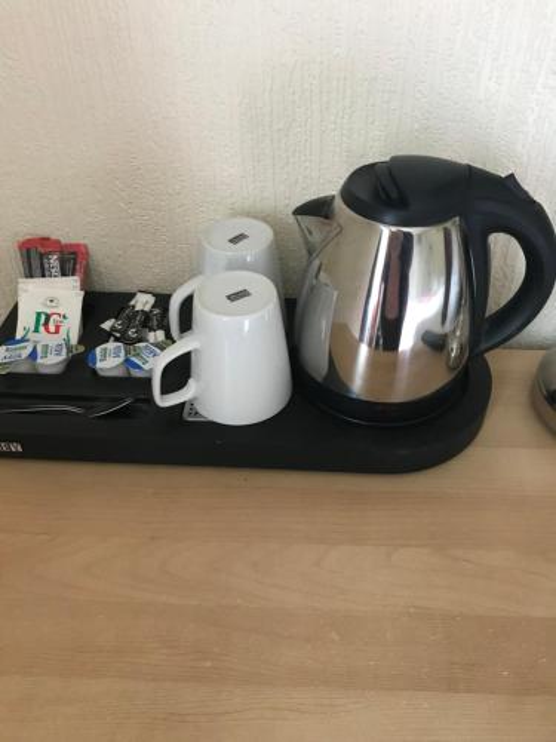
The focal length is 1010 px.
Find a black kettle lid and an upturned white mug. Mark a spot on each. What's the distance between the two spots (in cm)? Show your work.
Black kettle lid: pixel (408, 190), depth ≈ 77.1 cm
Upturned white mug: pixel (230, 349), depth ≈ 81.4 cm
Offset across the image ≈ 18.4 cm
Depth offset = 81.4 - 77.1 = 4.3 cm
Distance = sqrt(offset across the image^2 + depth offset^2) = sqrt(18.4^2 + 4.3^2) = 18.9 cm
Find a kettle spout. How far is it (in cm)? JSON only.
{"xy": [316, 223], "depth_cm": 83.9}
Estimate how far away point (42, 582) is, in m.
0.792
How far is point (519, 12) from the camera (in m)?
0.820
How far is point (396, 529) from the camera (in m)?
0.824
